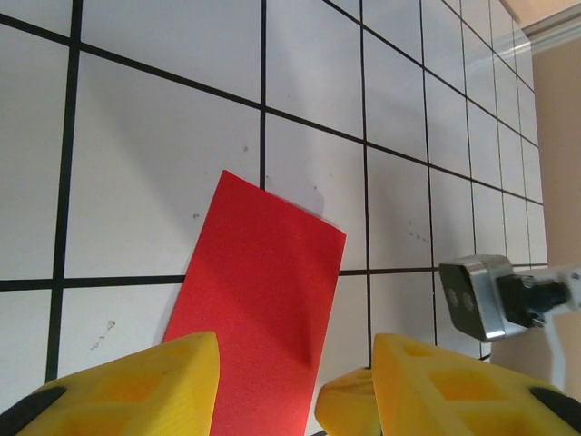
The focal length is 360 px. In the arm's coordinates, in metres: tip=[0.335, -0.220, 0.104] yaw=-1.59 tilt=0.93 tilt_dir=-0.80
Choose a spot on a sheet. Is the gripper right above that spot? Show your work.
Sheet: pixel (262, 272)
Spot straight below the gripper: (151, 318)
Gap right in the picture ≈ 0.063 m
Gap up in the picture ≈ 0.021 m
Picture right, in the arm's axes = (cos(yaw), sin(yaw)) = (cos(-1.59), sin(-1.59)) = (-0.019, -1.000)
Picture up, in the arm's axes = (-sin(yaw), cos(yaw)) = (1.000, -0.019)
Move = gap right · picture right + gap up · picture up = 0.063 · (-0.019, -1.000) + 0.021 · (1.000, -0.019) = (0.020, -0.063) m
Goal = tip + move = (0.335, -0.220) + (0.020, -0.063) = (0.355, -0.283) m
Distance to move = √(0.020² + (-0.063)²) = 0.066 m
Lined up (within 0.02 m)? 0.066 ≥ 0.02, so no
